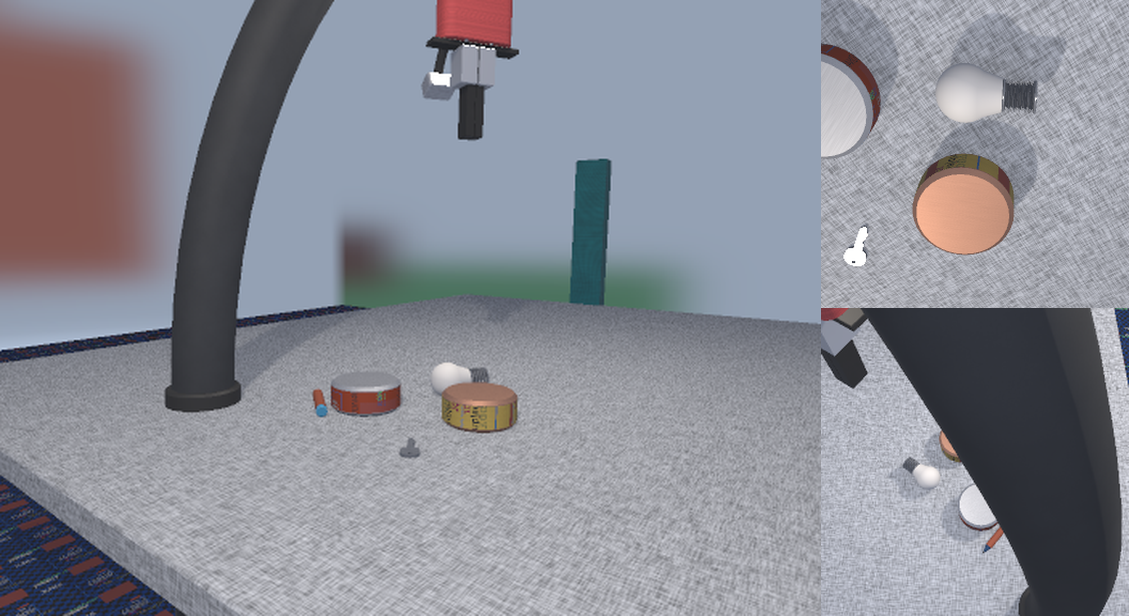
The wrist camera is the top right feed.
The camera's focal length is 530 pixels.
Which is the more faraway one, the bulb at pixel 980,93 or the key at pixel 857,249? Reply in plain English.
The key sits farther back.

Find the distance between the can at pixel 963,204 and the key at pixel 857,249. Use cm. No need to be exact. Reply in plain English.
~13cm

How far is the can at pixel 963,204 from where the picture was taken? Use cm. No need to be exact. Reply in plain English.
Roughly 43cm from the viewpoint.

How far is the surface at 992,42 from the bulb at pixel 980,93? Use cm. No need to be exact. Reply in plain English.
Straight line: 5cm.

